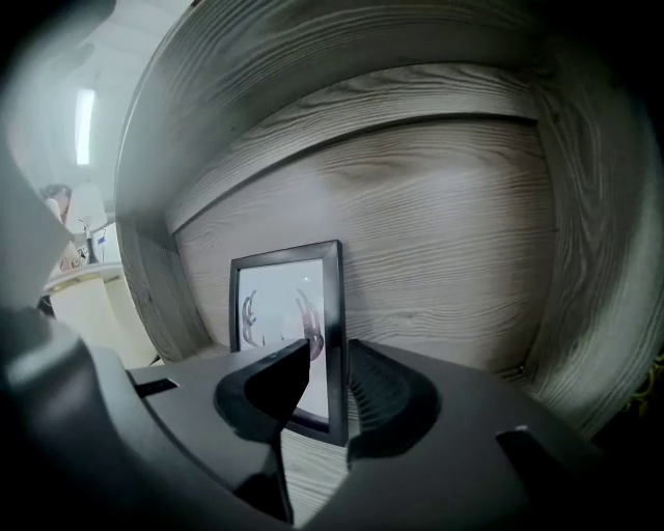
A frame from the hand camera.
> checking depth order, point (320, 160) or point (360, 317) nearer the camera?
Point (320, 160).
> Give the depth of point (306, 408) relative to the camera.
Approximately 12.3 cm.
> If I'm looking through this camera, how far away is the back panel @ (437, 229)?
Approximately 11.7 cm.
> How far off is point (359, 152) from whoever took this picture?
Approximately 12.1 cm.
> What's the 3D distance point (341, 307) to the back panel @ (437, 229)?
Approximately 10.6 cm.
